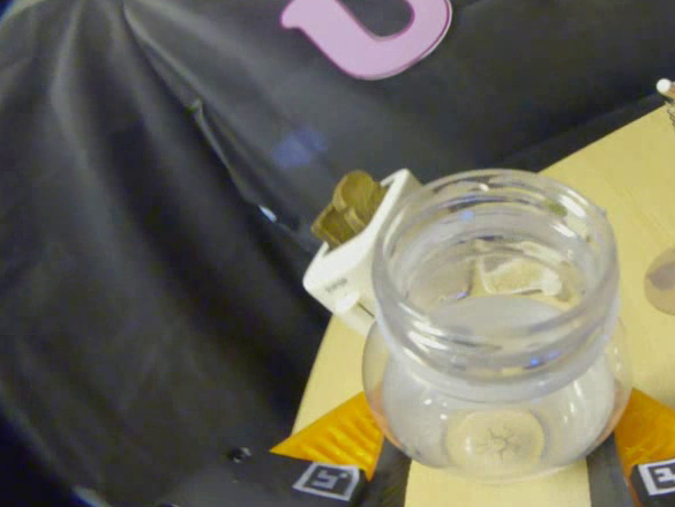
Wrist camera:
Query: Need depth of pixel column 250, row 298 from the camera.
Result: 766 mm
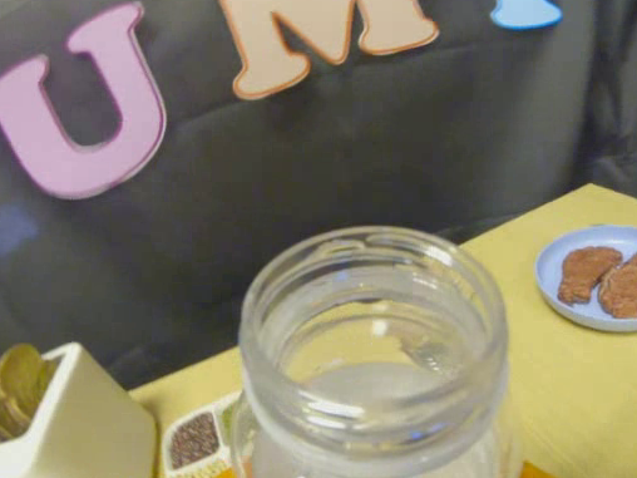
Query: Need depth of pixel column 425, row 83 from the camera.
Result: 620 mm
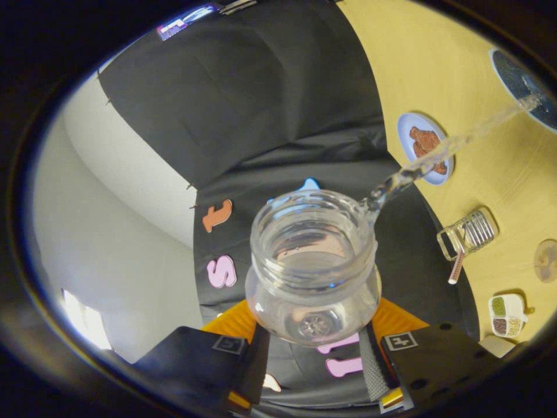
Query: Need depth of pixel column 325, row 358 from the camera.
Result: 503 mm
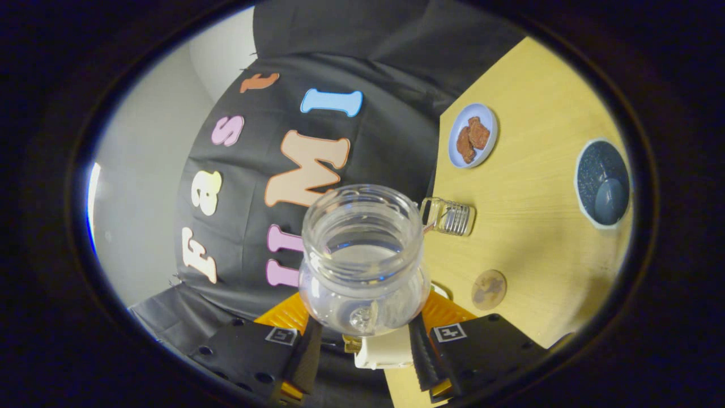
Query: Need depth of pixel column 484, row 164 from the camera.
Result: 338 mm
